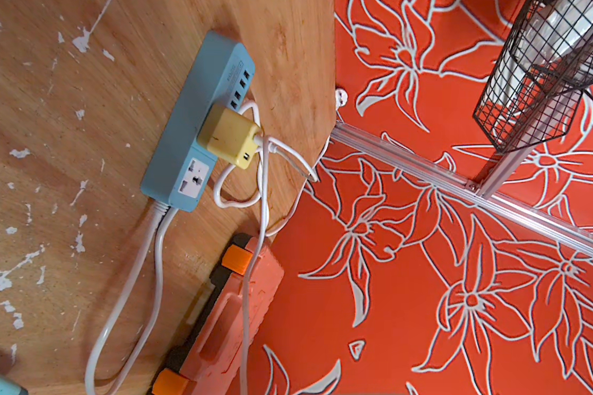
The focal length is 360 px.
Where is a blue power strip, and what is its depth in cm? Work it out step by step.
Position in the image: (219, 79)
Edge pixels: (164, 202), (236, 41)
Apparent size = √((236 − 164)² + (202 − 41)²) = 176 px
Real size ≈ 15.5 cm
Distance = focal length × real size ÷ apparent size = 360 × 15.5 ÷ 176 = 31.7 cm
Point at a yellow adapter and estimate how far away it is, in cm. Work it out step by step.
Position in the image: (226, 134)
Edge pixels: (204, 123), (257, 149)
Apparent size = √((257 − 204)² + (149 − 123)²) = 59 px
Real size ≈ 5.1 cm
Distance = focal length × real size ÷ apparent size = 360 × 5.1 ÷ 59 = 31.1 cm
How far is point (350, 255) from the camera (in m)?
0.854
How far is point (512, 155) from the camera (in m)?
0.715
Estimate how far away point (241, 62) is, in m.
0.347
